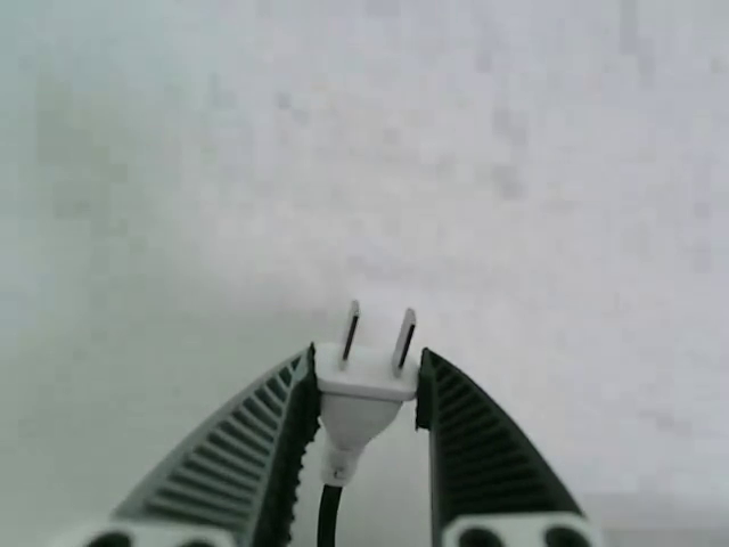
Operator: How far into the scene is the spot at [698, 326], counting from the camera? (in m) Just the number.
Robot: 0.145
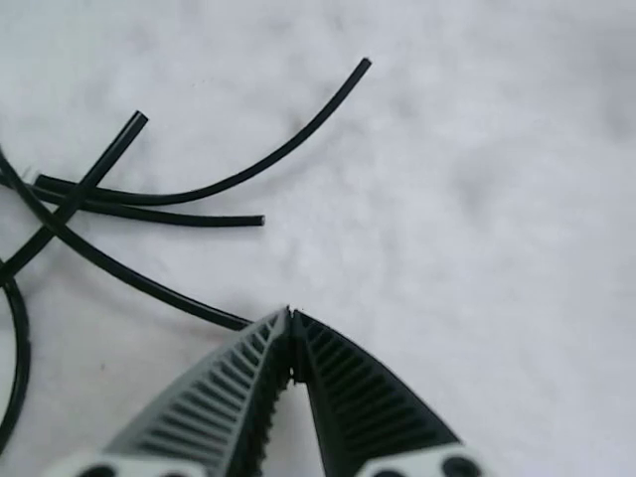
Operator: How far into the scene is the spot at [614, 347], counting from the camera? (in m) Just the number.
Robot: 0.124
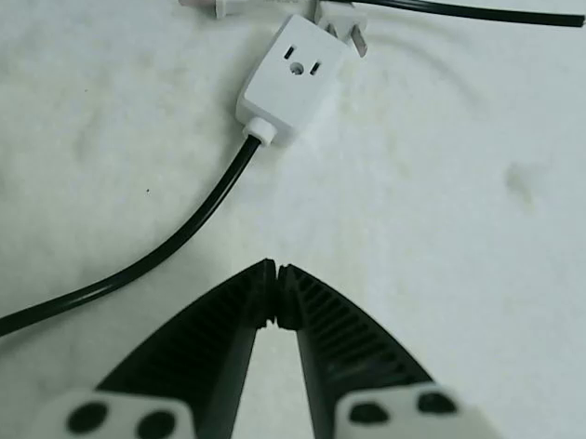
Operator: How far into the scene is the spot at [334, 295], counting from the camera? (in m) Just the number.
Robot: 0.116
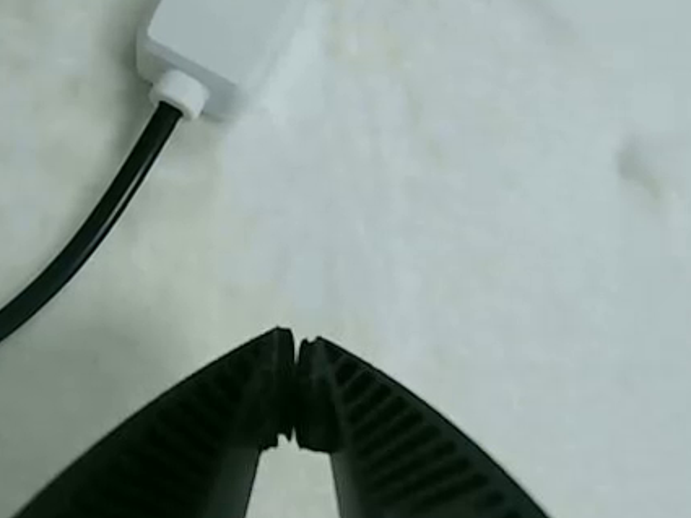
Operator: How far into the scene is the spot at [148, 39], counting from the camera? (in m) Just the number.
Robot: 0.153
